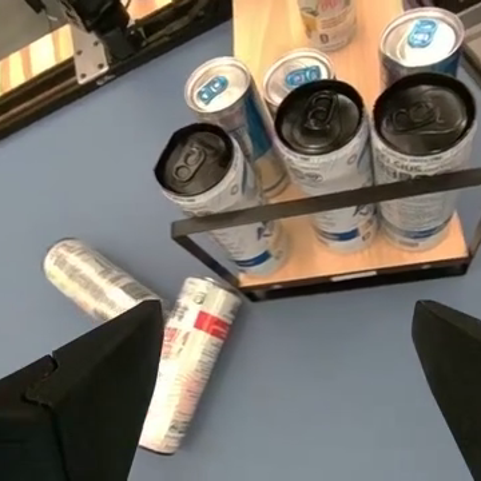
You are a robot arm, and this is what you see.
(1) Looking at the gripper, is the silver can at (222, 100) off to its left or its right? Use a full sentence.
Solution: To center on the silver can at (222, 100), the arm must translate left.
(2) Find the left/right offset of the blue-and-silver can at (421, 42) relative to the tips of the gripper. I need it in cm. Round it. Use a full sentence.
Solution: I need to move sideways to line up with the blue-and-silver can at (421, 42), and the move is 10 cm right.
(3) Are my fingertips within 33 cm of the black-topped can at (205, 171)?
Solution: yes
(4) How far does the TCP still need to travel forward to reach the level of the silver can at (222, 100) (cm)? Round it. Use a full sentence.
Solution: The silver can at (222, 100) lies ahead of the gripper tips, along the gripper axis, by 24 cm.
